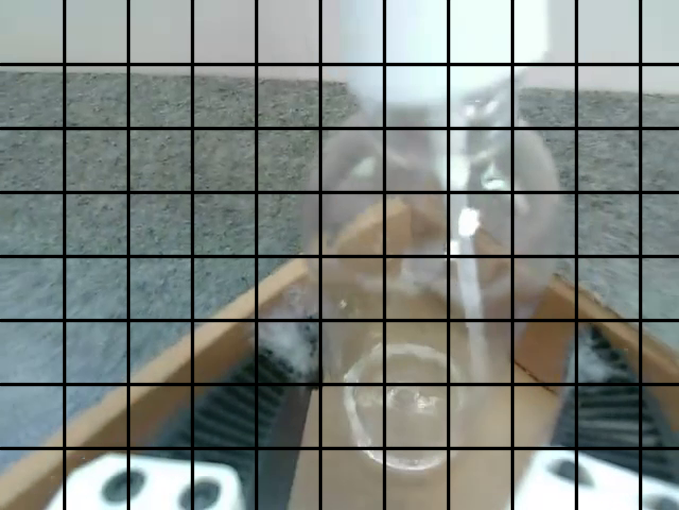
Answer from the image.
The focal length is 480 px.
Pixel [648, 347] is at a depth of 10.8 cm.
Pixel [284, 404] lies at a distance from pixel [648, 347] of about 8.2 cm.
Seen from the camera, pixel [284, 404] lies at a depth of 10.1 cm.
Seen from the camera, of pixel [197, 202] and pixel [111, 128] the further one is pixel [111, 128].
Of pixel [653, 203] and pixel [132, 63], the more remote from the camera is pixel [132, 63].
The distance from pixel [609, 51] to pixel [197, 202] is 19.1 cm.
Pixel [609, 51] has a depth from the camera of 21.1 cm.
